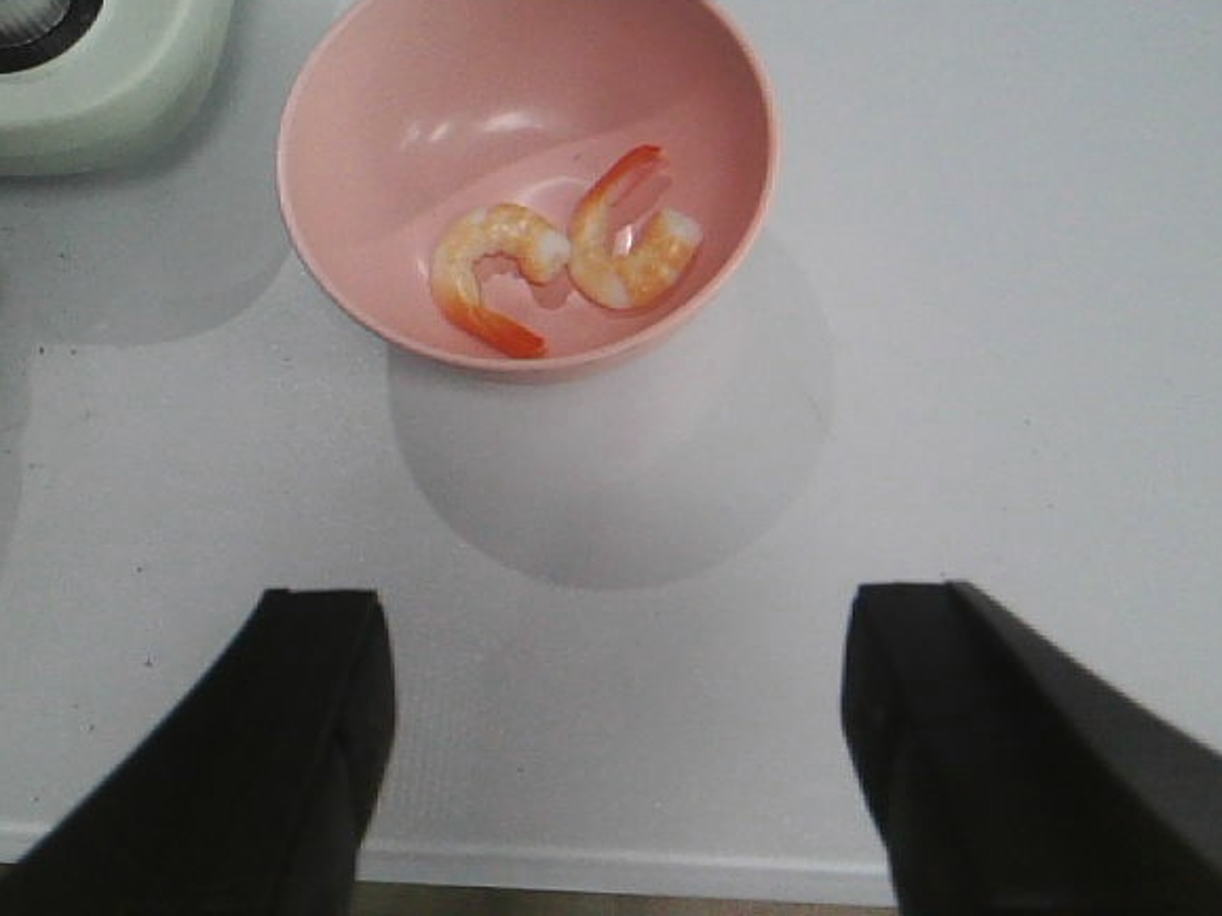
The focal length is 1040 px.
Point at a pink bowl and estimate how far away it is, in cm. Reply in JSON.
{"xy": [501, 70], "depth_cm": 32.6}
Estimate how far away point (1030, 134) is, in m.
0.343
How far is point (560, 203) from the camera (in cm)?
33.0
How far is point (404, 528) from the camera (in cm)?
30.4
